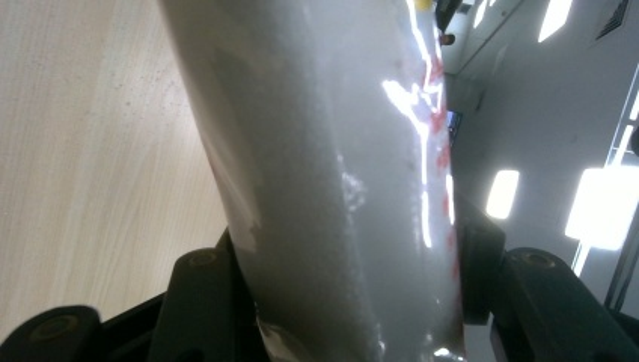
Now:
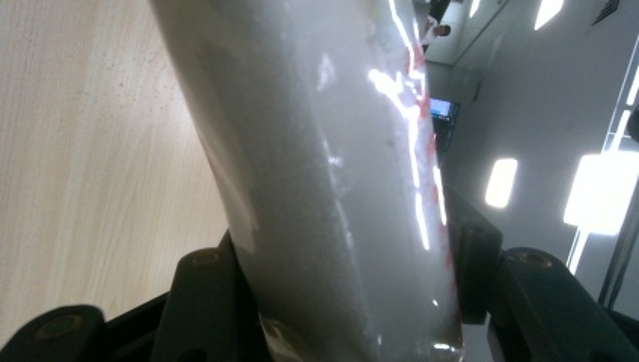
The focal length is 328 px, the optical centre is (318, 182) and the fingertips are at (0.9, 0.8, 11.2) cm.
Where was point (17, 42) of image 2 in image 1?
[26, 67]
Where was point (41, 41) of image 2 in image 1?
[50, 64]
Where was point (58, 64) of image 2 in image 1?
[66, 86]
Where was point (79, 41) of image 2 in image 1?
[88, 63]
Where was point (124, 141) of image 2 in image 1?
[129, 159]
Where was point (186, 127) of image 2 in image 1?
[191, 143]
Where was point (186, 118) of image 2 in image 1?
[192, 133]
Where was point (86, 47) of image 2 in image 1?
[95, 68]
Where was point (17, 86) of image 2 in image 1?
[25, 110]
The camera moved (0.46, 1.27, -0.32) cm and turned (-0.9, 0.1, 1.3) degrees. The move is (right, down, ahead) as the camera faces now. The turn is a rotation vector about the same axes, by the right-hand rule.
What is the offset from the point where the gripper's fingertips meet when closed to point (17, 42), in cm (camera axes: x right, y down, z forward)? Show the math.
Same point in image 1: (26, 67)
Lens distortion: small
Corrected for the turn = (26, 67) rotated by (0.9, -0.1, -1.3) degrees = (21, 68)
Disparity in y = 68 − 42 = 26 px
Pixels from centre = 68 − 182 = -114 px
Depth = (focal length × move down − pixels from centre × move ahead) / disparity = (328 × 1.27 − (-114) × (-0.32)) / 26 = (416.56 − 36.48) / 26 = 380.08 / 26 = 14.6 cm
Right of the camera = (x − centre x) × depth / focal length = (17 − 318) × 14.6 / 328 = -13.4 cm
Down from the camera = (y − centre y) × depth / focal length = (42 − 182) × 14.6 / 328 = -6.2 cm
Offset = (right, down, depth) − fingertips = (-13.4, -6.2, 14.6) − (0.9, 0.8, 11.2) = (-14.3, -7.0, 3.4) cm
Would closing now pinch that exact spot? no
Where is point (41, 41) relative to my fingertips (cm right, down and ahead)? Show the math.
Same point in image 1: (50, 64)
Lens distortion: small
Corrected for the turn = (50, 64) rotated by (0.9, -0.1, -1.3) degrees = (45, 64)
Disparity in y = 64 − 41 = 23 px
Pixels from centre = 64 − 182 = -118 px
Depth = (focal length × move down − pixels from centre × move ahead) / disparity = (328 × 1.27 − (-118) × (-0.32)) / 23 = (416.56 − 37.76) / 23 = 378.8 / 23 = 16.5 cm
Right of the camera ≈ -14.1 cm
Down from the camera ≈ -7.1 cm
Offset = (right, down, depth) − fingertips = (-14.1, -7.1, 16.5) − (0.9, 0.8, 11.2) = (-15.0, -7.9, 5.3) cm
Would closing now pinch that exact spot? no
